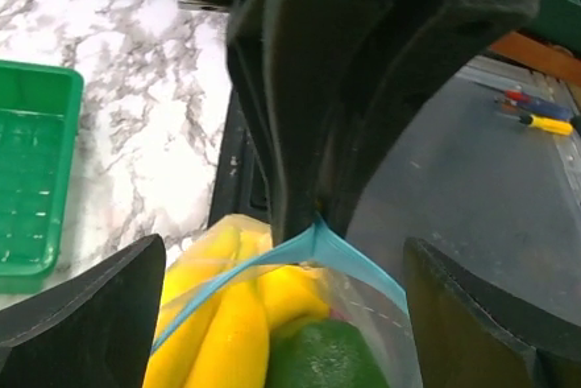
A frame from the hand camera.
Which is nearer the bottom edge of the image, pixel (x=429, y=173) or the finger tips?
The finger tips.
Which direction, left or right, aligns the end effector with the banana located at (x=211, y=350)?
Left.
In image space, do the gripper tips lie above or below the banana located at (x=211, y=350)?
Above.
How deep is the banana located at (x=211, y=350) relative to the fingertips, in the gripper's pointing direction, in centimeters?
Around 0.6 centimetres.
